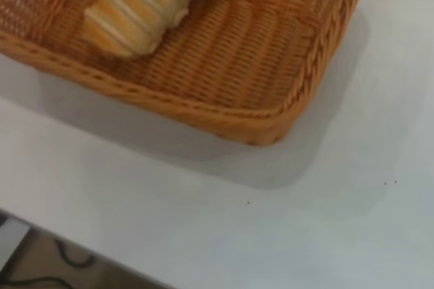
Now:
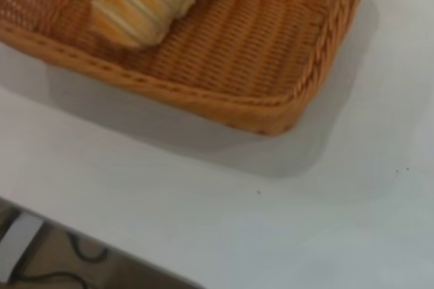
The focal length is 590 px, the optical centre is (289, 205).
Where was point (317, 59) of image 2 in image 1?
[308, 73]
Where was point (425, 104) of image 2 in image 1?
[414, 118]
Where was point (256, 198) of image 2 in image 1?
[245, 209]
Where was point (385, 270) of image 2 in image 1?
[373, 282]
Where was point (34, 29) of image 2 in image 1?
[26, 37]
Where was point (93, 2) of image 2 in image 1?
[86, 10]
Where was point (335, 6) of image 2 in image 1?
[326, 20]
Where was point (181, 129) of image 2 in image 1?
[172, 139]
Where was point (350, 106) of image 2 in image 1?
[340, 119]
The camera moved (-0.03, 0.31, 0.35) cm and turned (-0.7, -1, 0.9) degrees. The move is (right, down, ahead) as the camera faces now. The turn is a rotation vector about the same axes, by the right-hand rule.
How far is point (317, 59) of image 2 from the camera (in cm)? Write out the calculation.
Same point in image 1: (308, 73)
Lens distortion: small
Without the rotation = (308, 73) rotated by (0.7, 1, -0.9) degrees = (316, 65)
Shift in y = 65 - 59 = 6 px, too small to triangulate
Estimated depth ~ 38.7 cm
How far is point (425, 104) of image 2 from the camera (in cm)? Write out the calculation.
Same point in image 1: (414, 118)
Lens distortion: small
Without the rotation = (414, 118) rotated by (0.7, 1, -0.9) degrees = (424, 108)
Shift in y = 108 - 104 = 4 px, too small to triangulate
Estimated depth ~ 48.2 cm
